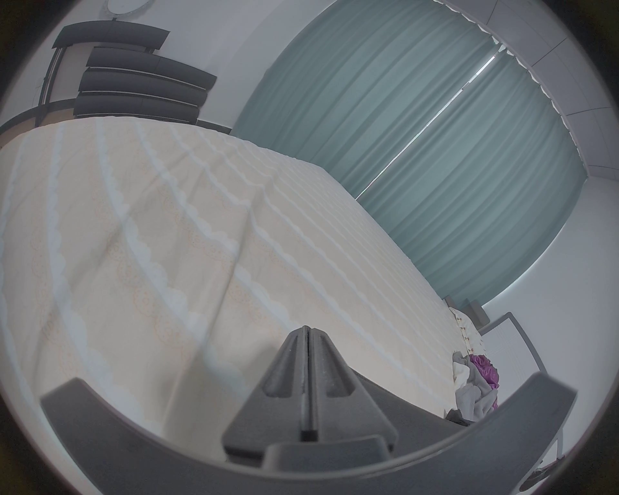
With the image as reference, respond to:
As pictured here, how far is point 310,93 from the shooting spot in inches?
48.10

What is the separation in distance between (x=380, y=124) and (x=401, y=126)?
0.553 ft

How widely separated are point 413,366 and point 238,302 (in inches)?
13.36

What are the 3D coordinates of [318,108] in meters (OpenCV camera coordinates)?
(0.087, -1.266, 1.246)

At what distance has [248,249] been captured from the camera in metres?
0.194

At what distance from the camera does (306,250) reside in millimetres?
274

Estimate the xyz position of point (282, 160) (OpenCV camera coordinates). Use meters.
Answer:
(-0.101, -0.335, 0.595)

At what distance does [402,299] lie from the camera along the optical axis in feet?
1.391

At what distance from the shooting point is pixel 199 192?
19.9 centimetres

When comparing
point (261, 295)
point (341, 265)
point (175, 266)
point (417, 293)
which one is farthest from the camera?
point (417, 293)

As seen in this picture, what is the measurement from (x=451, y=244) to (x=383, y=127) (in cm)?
113.8

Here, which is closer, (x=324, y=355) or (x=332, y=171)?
(x=324, y=355)

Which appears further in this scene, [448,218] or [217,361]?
[448,218]

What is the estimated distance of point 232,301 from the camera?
0.140 meters

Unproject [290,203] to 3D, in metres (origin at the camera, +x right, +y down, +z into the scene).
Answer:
(-0.040, -0.096, 0.355)

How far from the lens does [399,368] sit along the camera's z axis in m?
0.221

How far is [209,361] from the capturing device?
0.096 metres

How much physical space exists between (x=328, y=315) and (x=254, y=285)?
0.104 metres

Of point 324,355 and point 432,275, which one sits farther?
point 432,275

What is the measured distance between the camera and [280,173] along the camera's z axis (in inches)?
18.22

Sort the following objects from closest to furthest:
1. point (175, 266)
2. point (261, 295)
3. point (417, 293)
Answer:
point (175, 266) → point (261, 295) → point (417, 293)

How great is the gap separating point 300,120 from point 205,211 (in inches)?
64.61

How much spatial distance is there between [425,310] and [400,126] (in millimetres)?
1350
